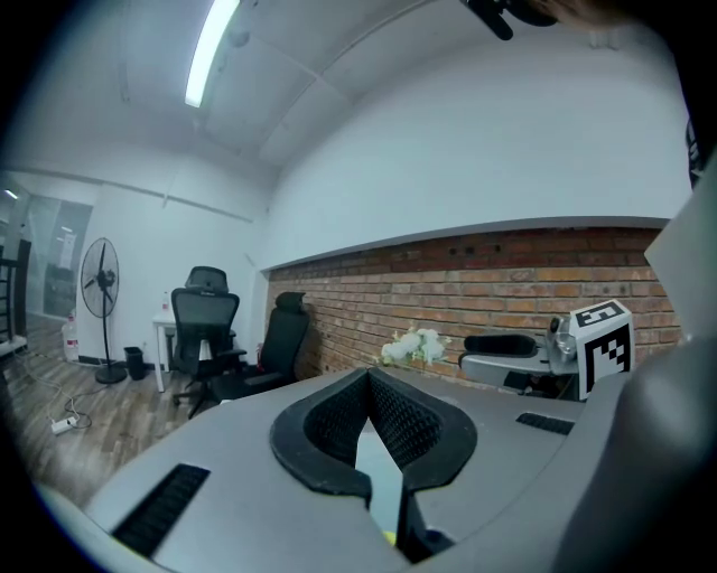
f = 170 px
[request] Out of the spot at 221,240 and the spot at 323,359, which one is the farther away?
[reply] spot at 221,240
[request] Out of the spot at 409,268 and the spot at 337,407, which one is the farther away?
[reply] spot at 409,268
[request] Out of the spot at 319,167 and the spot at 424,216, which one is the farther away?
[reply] spot at 319,167
